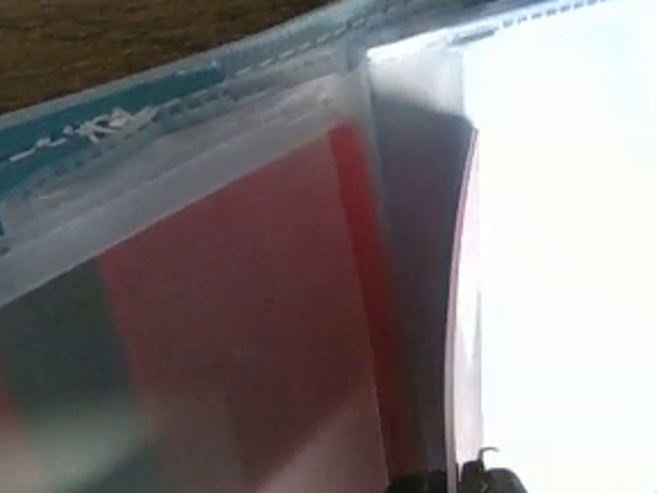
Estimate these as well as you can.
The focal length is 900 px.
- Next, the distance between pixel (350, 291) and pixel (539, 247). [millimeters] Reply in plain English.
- Best guess: 28 mm.
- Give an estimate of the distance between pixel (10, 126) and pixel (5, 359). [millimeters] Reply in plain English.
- About 25 mm, straight-line.
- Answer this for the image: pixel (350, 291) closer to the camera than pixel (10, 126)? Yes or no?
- No.
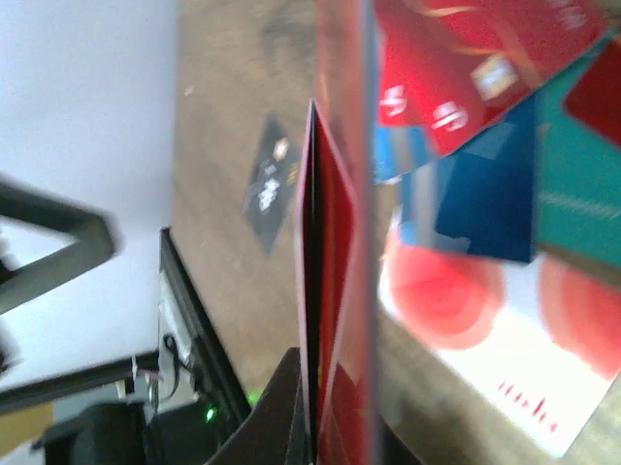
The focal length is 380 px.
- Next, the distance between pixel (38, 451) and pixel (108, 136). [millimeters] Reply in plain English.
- Best guess: 347 mm.
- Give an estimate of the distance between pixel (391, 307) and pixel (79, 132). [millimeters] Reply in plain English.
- About 456 mm, straight-line.
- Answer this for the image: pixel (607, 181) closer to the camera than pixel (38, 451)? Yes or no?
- Yes.
